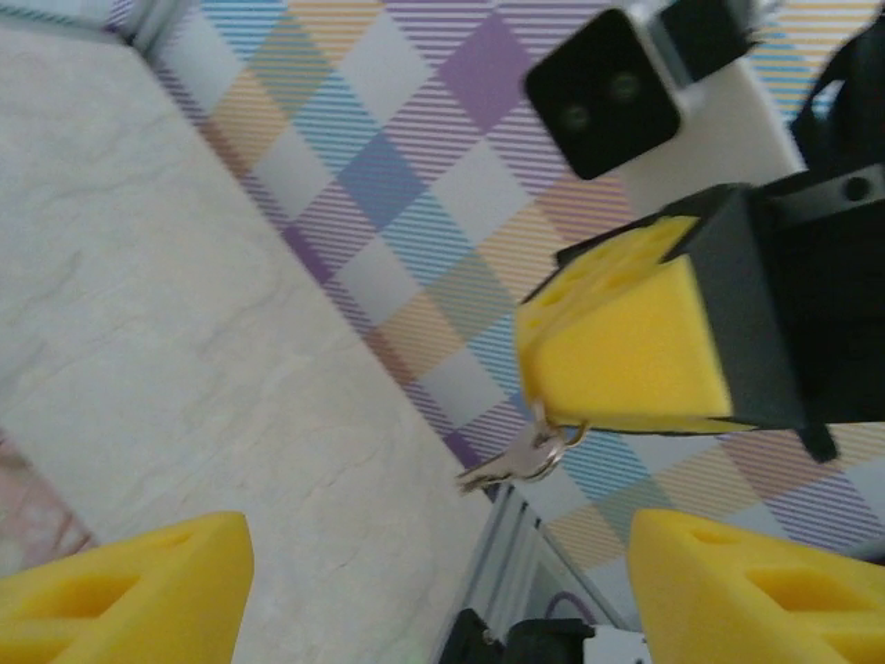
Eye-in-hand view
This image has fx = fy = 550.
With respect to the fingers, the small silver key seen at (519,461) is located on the right.
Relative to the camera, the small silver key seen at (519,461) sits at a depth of 11 cm.
